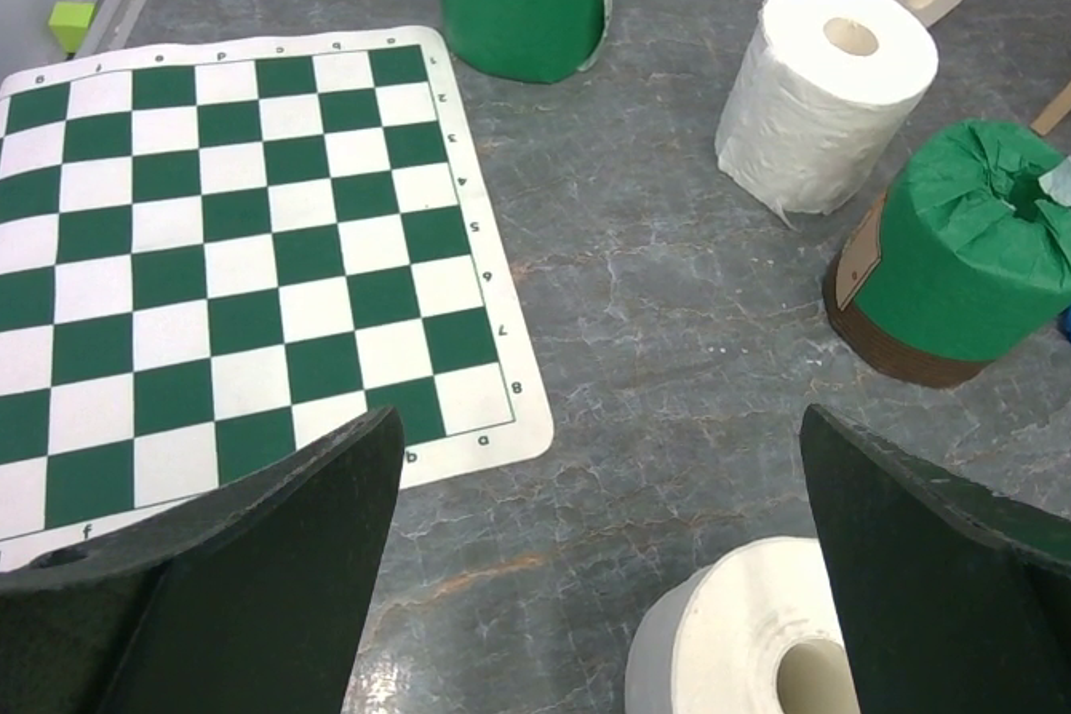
(1) Is the mat-side green roll seen at (991, 253) too wide to be grasped by fingers that can open only to 7.9 inches? Return a boolean.
Solution: False
(2) Picture-wise, does getting the mat-side green roll seen at (991, 253) to the bare white roll seen at (841, 53) require moving it down or up?
Solution: up
(3) Would the mat-side green roll seen at (991, 253) need to be nudged right or left to be horizontally centred in the image?
Solution: left
(4) Horizontally speaking, does the bare white roll seen at (841, 53) need to move left or right to be in the middle of the image?
Solution: left
